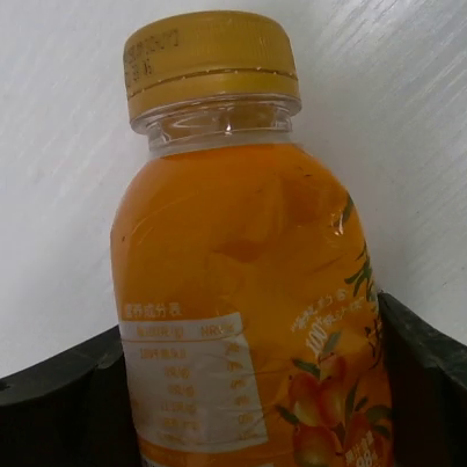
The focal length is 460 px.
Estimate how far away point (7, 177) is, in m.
0.14
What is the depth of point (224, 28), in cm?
8.7
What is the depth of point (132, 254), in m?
0.09
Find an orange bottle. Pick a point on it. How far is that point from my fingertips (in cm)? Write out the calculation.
Where the fingertips would meet: pixel (279, 297), depth: about 14.9 cm
Orange bottle: pixel (236, 276), depth: about 8.1 cm
Forward = object depth - fingertip depth = 8.1 - 14.9 = -6.8 cm
Right of the fingertips: about -0.5 cm
Down from the fingertips: about -1.1 cm
Total distance = sqrt(forward^2 + right^2 + down^2) = sqrt((-6.8)^2 + (-0.5)^2 + (-1.1)^2) = 6.9 cm
